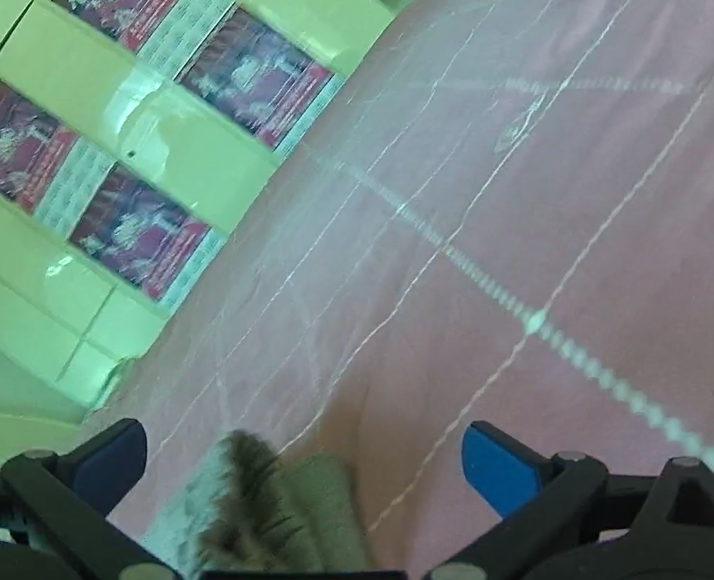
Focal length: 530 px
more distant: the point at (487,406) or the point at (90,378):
point at (90,378)
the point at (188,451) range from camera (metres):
0.59
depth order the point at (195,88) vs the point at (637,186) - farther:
point at (195,88)
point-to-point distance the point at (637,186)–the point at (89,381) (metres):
2.29
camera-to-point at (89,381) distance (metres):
2.06
